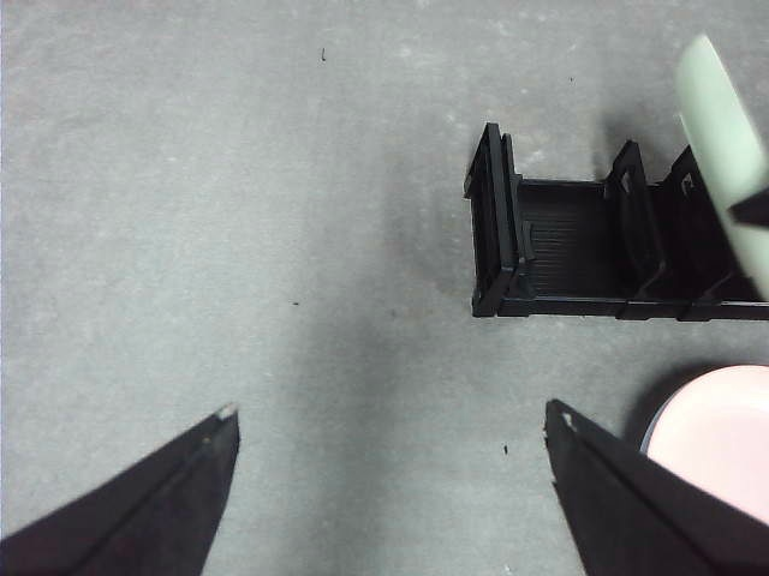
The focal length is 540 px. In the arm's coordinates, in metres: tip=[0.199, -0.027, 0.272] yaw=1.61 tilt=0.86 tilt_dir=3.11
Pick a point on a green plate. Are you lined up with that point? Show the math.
Green plate: at (727, 133)
Spot straight below the gripper: (365, 526)
Error right in the picture ~ 0.192 m
Error up in the picture ~ 0.185 m
Picture right, in the arm's axes = (cos(yaw), sin(yaw)) = (cos(1.61), sin(1.61)) = (-0.039, 0.999)
Picture up, in the arm's axes = (-sin(yaw), cos(yaw)) = (-0.999, -0.039)
Move = error right * picture right + error up * picture up = 0.192 * (-0.039, 0.999) + 0.185 * (-0.999, -0.039) = (-0.192, 0.185) m
Target = tip + move = (0.199, -0.027) + (-0.192, 0.185) = (0.007, 0.158) m
Distance to move = sqrt((-0.192)**2 + 0.185**2) = 0.267 m
Lined up (within 0.02 m)? 0.267 >= 0.02, so no
